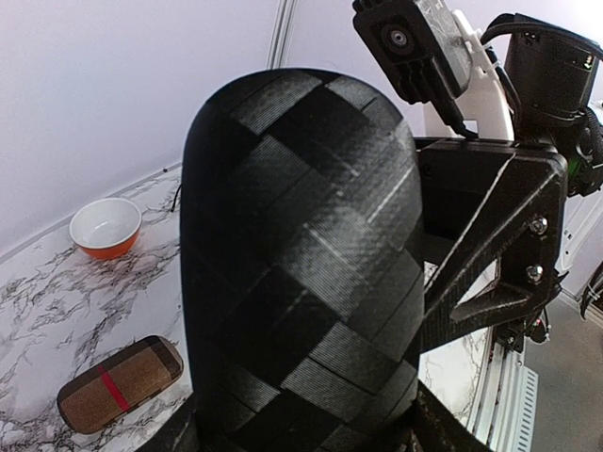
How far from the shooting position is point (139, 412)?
0.28m

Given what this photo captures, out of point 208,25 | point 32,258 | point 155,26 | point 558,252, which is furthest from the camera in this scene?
point 208,25

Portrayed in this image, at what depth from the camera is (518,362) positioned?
1.445 ft

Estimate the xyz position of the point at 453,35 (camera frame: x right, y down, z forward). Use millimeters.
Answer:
(59, -80, 103)

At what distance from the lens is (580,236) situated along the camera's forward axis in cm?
36.6

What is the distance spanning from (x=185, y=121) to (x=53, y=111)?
31.1 cm

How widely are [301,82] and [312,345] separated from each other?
5.7 centimetres

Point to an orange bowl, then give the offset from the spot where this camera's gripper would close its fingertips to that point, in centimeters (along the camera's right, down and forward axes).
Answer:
[105,228], offset (-32.7, -6.0, 35.2)

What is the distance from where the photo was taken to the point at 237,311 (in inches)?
2.48

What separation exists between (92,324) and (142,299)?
8.1 cm

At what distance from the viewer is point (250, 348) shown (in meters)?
0.06

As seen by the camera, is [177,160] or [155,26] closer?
[155,26]

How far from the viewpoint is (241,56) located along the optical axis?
687mm

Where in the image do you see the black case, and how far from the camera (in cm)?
[301, 254], 6.2 cm

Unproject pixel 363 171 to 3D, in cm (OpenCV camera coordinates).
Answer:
(1.2, -1.3, 6.6)

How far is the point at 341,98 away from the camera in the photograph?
0.220ft

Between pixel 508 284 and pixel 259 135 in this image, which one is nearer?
pixel 259 135

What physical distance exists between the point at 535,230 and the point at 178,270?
45.2 centimetres

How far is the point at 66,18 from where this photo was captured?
0.31 meters
